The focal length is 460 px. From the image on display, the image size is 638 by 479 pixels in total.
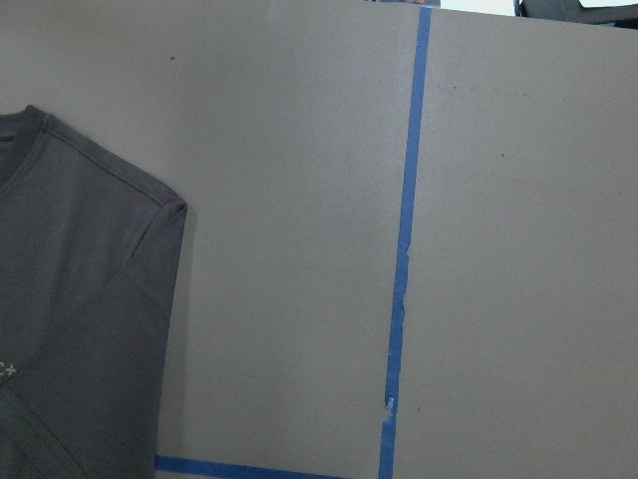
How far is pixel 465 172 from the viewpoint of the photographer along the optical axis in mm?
384

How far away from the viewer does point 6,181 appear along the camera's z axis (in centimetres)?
37.7

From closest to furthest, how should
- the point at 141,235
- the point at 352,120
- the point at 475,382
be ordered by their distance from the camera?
1. the point at 475,382
2. the point at 141,235
3. the point at 352,120

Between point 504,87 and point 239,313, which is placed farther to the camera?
point 504,87

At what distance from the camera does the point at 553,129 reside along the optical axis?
393 mm

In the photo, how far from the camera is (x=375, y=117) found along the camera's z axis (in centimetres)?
39.4

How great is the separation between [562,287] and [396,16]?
0.274 meters

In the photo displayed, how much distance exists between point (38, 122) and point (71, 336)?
18.3 centimetres

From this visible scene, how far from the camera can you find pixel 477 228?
37.3cm

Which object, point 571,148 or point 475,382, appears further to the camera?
point 571,148

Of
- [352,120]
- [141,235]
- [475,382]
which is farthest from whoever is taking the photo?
[352,120]

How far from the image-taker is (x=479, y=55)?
1.341ft

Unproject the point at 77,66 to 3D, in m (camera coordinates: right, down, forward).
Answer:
(-0.212, -0.150, 0.402)

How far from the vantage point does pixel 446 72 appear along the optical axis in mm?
405

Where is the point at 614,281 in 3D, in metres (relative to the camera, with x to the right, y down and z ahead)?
(0.233, 0.035, 0.364)

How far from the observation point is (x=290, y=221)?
0.373 m

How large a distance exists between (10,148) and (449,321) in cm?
38.5

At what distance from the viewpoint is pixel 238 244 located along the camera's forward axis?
1.207 feet

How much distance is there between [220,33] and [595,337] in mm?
401

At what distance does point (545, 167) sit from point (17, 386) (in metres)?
0.449

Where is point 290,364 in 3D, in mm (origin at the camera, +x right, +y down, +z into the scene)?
(-22, 95, 347)

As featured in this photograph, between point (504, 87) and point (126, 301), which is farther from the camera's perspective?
point (504, 87)
